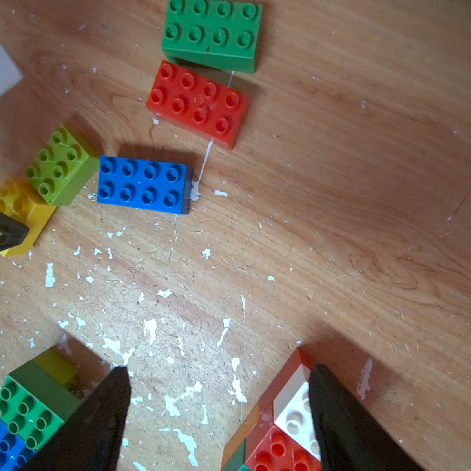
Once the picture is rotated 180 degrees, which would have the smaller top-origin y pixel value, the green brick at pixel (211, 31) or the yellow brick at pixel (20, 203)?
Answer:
The yellow brick.
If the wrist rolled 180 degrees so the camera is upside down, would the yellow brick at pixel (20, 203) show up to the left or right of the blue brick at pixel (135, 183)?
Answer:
Right.
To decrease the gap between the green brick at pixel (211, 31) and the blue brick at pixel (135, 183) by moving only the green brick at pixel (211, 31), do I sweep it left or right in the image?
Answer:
Left.
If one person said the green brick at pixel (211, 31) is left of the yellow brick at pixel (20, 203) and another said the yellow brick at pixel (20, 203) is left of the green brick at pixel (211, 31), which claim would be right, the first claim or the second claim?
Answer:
The second claim.
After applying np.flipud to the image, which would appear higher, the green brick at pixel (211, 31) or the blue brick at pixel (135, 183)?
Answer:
The blue brick.
